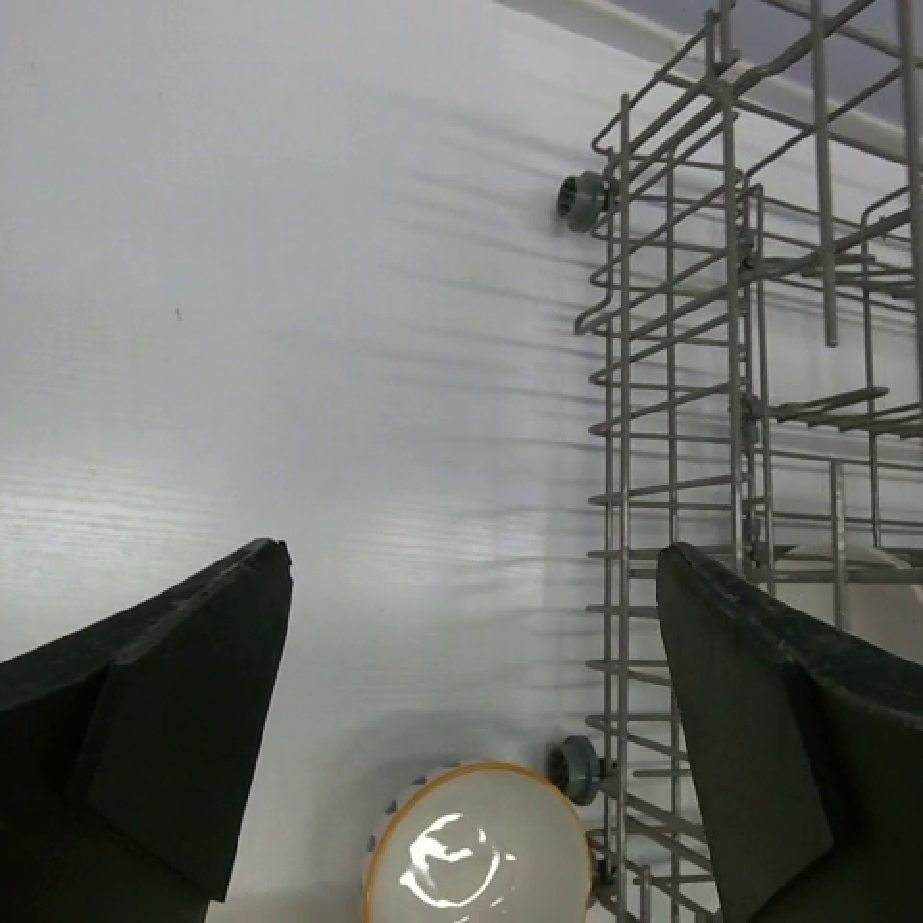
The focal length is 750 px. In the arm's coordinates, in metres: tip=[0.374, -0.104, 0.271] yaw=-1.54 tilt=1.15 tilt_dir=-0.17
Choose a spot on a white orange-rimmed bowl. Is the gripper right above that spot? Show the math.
White orange-rimmed bowl: at (481, 845)
Spot straight below the gripper: (292, 607)
Gap right in the picture ≈ 0.095 m
Gap up in the picture ≈ -0.117 m
Picture right, in the arm's axes = (cos(yaw), sin(yaw)) = (cos(-1.54), sin(-1.54)) = (0.031, -1.000)
Picture up, in the arm's axes = (-sin(yaw), cos(yaw)) = (1.000, 0.031)
Move = gap right · picture right + gap up · picture up = 0.095 · (0.031, -1.000) + (-0.117) · (1.000, 0.031) = (-0.114, -0.099) m
Goal = tip + move = (0.374, -0.104) + (-0.114, -0.099) = (0.260, -0.203) m
Distance to move = √((-0.114)² + (-0.099)²) = 0.151 m
Lined up (within 0.02 m)? 0.151 ≥ 0.02, so no
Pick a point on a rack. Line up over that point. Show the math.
Rack: at (698, 427)
Spot straight below the gripper: (292, 607)
Gap right in the picture ≈ 0.247 m
Gap up in the picture ≈ 0.114 m
Picture right, in the arm's axes = (cos(yaw), sin(yaw)) = (cos(-1.54), sin(-1.54)) = (0.031, -1.000)
Picture up, in the arm's axes = (-sin(yaw), cos(yaw)) = (1.000, 0.031)
Move = gap right · picture right + gap up · picture up = 0.247 · (0.031, -1.000) + 0.114 · (1.000, 0.031) = (0.122, -0.243) m
Goal = tip + move = (0.374, -0.104) + (0.122, -0.243) = (0.496, -0.347) m
Distance to move = √(0.122² + (-0.243)²) = 0.272 m
Already lined up (within 0.02 m)? 0.272 ≥ 0.02, so no
